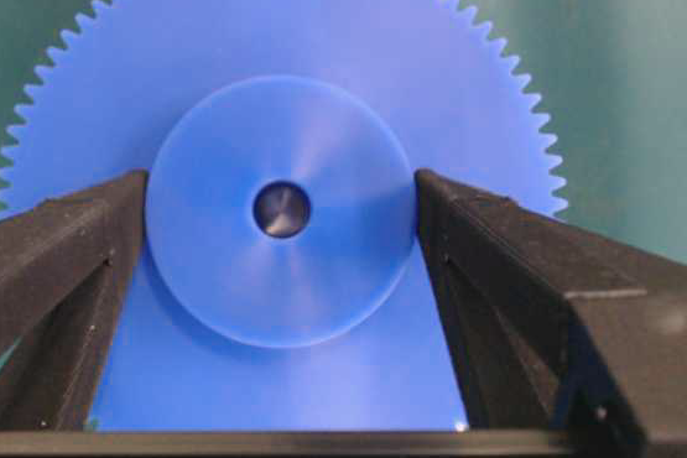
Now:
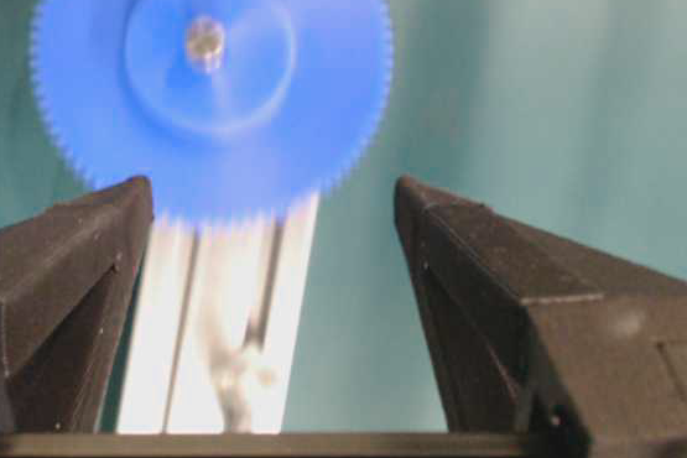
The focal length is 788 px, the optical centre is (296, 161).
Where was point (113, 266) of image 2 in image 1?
on the gripper
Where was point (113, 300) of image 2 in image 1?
on the gripper
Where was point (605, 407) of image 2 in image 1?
on the gripper
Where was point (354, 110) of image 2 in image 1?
hidden
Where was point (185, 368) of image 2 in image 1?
out of view
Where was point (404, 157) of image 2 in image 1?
hidden
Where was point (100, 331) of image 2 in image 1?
on the gripper
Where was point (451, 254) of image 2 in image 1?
on the gripper
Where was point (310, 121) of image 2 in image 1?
hidden
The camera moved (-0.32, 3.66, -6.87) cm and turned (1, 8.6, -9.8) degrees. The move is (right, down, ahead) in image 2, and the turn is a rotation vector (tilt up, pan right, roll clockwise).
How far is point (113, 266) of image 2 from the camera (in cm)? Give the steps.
Same point in image 1: it moves with the camera, so can't triangulate
Depth ≈ 14.2 cm
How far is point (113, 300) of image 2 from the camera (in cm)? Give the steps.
Same point in image 1: it moves with the camera, so can't triangulate
Depth ≈ 14.2 cm
